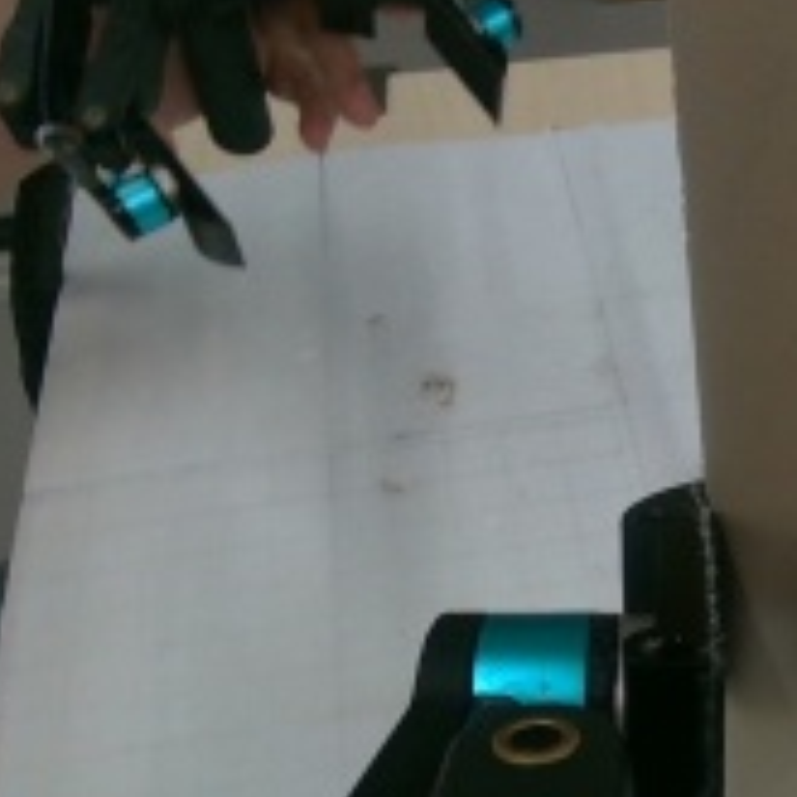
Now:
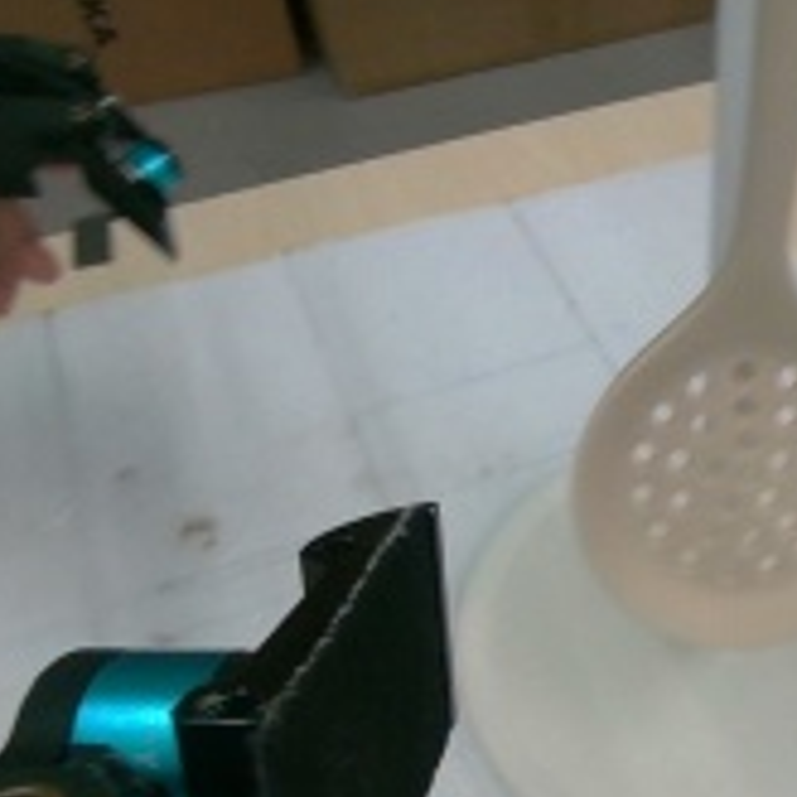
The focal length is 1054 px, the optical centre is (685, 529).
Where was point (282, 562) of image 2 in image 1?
[516, 435]
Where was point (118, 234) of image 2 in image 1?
[401, 87]
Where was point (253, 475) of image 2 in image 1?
[497, 344]
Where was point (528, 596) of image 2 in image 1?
hidden
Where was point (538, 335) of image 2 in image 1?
out of view
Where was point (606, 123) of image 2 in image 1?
out of view
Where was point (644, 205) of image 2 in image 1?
out of view
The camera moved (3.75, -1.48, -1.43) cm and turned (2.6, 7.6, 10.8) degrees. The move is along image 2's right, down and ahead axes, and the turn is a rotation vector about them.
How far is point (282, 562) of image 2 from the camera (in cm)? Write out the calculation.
Match in image 1: (516, 435)
Lens distortion: small
With the camera's turn undone = (516, 435) rotated by (-2.6, -7.6, -10.8) degrees = (359, 528)
Disparity in x = 359 - 282 = 77 px
Pixels from centre = 359 - 685 = -326 px
Depth = (focal length × move right - pixels from centre × move ahead) / disparity = (1054 × 3.75 - (-326) × (-1.43)) / 77 = (3952.5 - 466.18) / 77 = 3486.32 / 77 = 45.3 cm
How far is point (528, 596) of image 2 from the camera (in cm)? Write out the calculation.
Match in image 1: hidden, so can't triangulate
Estimated depth ≈ 42.7 cm
